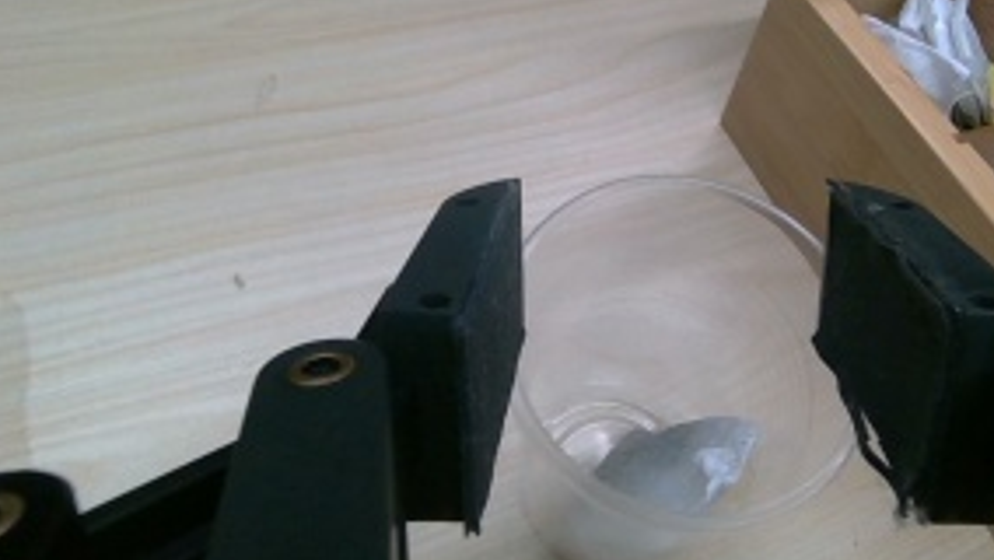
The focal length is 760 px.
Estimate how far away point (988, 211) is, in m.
0.196
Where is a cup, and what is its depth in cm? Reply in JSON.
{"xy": [670, 267], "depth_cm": 17.8}
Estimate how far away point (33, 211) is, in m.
0.238
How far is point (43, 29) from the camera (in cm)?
28.3
